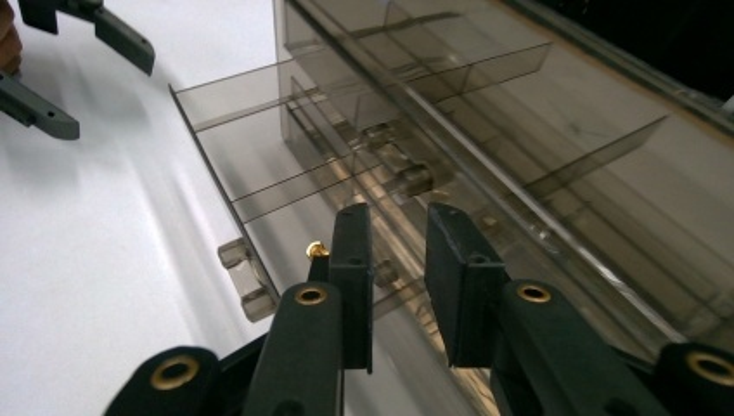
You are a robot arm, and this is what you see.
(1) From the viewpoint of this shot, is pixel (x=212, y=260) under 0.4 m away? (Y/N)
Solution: Y
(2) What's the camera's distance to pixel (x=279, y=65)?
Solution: 0.210 m
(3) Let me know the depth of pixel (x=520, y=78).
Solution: 0.223 m
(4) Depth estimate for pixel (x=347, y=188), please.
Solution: 0.205 m
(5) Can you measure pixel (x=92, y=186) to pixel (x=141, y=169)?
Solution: 0.028 m
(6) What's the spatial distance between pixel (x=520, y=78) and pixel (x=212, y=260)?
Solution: 0.205 m
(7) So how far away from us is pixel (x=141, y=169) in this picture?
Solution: 0.236 m
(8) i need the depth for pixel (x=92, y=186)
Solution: 0.223 m
